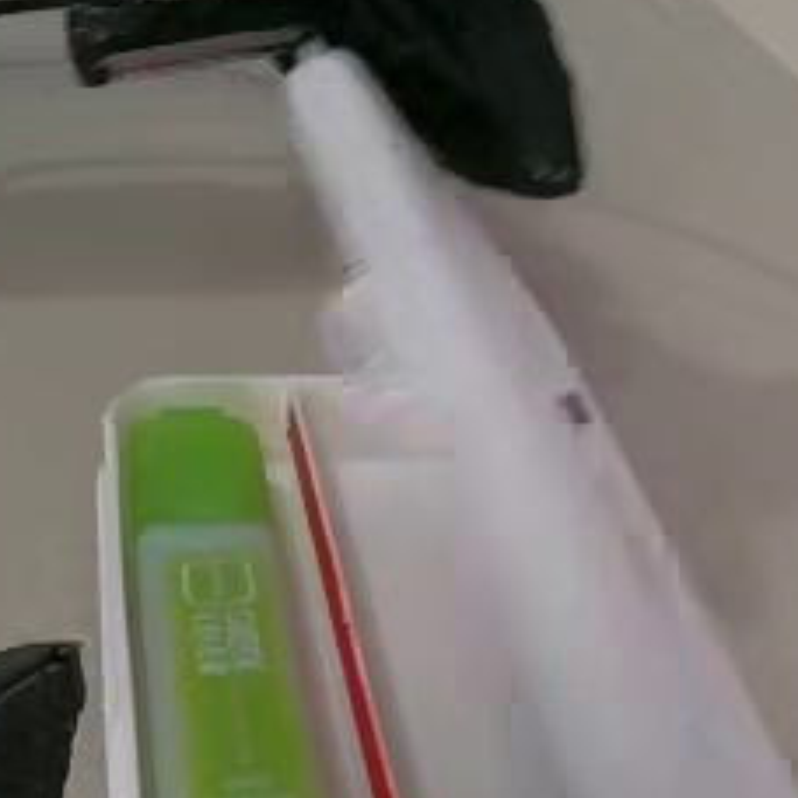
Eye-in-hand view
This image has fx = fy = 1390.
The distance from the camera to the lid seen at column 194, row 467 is 25.7 cm.
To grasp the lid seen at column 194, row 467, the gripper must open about 2.6 cm.
